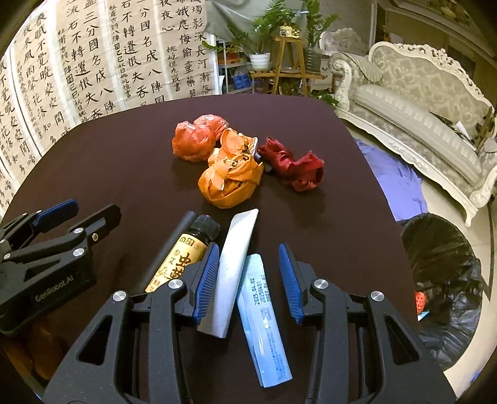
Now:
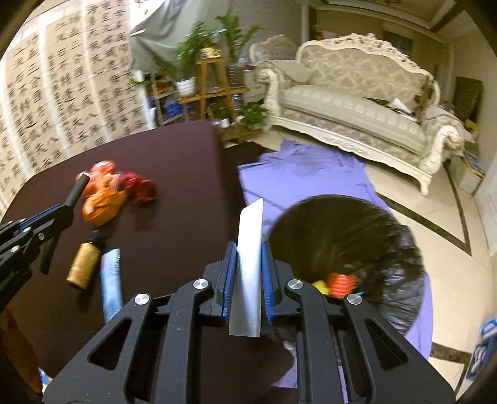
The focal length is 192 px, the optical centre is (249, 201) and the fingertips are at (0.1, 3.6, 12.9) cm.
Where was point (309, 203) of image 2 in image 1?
[422, 218]
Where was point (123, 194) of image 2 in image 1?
[261, 168]
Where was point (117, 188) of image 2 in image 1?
[256, 158]
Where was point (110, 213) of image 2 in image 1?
[245, 192]
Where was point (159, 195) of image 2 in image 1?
[321, 180]
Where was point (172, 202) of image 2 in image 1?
[337, 194]
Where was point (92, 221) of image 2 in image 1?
[219, 201]
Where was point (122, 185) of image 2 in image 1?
[265, 155]
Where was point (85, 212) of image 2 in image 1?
[209, 183]
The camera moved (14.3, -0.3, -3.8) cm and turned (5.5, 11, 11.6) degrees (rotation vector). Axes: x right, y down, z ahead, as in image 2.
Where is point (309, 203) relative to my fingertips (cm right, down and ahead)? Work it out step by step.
Match in image 1: (422, 218)
Lens distortion: too large to triangulate
Depth by eye ≈ 30.8 cm
Right of the camera ≈ 9.9 cm
Down from the camera ≈ 0.3 cm
From the fingertips = (right, down, depth) - fingertips = (9.9, 0.3, 30.8) - (0.1, 3.6, 12.9) = (9.8, -3.3, 17.9) cm
Between the fingers? no
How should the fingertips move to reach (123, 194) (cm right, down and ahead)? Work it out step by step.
Match in image 1: (261, 168)
Lens distortion: too large to triangulate
Depth by eye ≈ 21.9 cm
Right of the camera ≈ -17.1 cm
Down from the camera ≈ -0.9 cm
From the fingertips = (right, down, depth) - fingertips = (-17.1, -0.9, 21.9) - (0.1, 3.6, 12.9) = (-17.2, -4.5, 9.0) cm
Between the fingers? no
